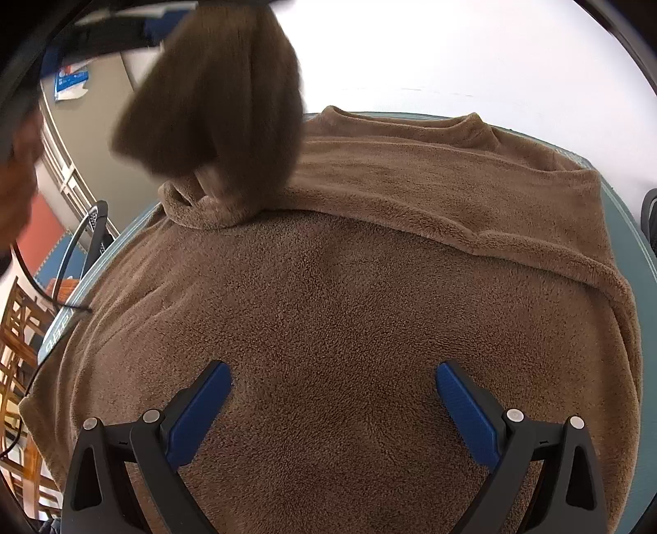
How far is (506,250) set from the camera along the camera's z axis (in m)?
0.137

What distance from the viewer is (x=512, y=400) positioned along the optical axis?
0.290 ft

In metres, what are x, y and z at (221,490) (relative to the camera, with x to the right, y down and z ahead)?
(-0.053, 0.098, 0.084)

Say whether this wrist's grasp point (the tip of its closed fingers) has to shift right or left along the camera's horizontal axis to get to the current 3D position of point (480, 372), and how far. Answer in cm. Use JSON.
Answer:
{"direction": "right", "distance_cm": 7.2}

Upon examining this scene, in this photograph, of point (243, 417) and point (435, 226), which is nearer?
point (243, 417)

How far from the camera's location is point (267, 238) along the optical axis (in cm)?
19.8

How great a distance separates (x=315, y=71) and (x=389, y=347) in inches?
27.27

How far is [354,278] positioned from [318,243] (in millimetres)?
43

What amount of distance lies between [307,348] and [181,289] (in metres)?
0.125

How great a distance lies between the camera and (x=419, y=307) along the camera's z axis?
134 mm

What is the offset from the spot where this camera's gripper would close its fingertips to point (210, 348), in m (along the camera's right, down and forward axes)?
(-0.076, 0.003, 0.012)

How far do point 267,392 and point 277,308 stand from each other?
0.052 meters

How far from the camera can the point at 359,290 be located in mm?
150

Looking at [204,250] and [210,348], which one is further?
[204,250]

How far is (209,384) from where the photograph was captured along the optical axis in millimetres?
86

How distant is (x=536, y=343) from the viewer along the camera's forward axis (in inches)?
3.99

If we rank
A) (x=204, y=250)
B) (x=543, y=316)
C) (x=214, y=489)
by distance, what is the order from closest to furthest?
(x=214, y=489) < (x=543, y=316) < (x=204, y=250)

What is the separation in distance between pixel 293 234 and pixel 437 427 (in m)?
0.162

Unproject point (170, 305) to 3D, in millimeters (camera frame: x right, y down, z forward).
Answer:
(-128, 16, 174)

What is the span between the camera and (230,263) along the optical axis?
0.188 meters

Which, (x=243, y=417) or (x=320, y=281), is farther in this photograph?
(x=320, y=281)

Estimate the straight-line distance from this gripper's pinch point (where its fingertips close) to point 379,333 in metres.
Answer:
0.027

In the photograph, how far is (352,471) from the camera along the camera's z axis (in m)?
0.086

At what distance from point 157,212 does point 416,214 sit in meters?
0.321

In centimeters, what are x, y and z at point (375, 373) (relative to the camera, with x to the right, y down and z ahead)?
(2.2, 4.2, 11.7)

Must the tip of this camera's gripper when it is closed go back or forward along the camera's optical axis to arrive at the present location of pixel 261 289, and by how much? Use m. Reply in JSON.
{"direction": "forward", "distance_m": 0.035}

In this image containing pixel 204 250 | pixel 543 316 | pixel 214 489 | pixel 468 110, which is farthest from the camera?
pixel 468 110
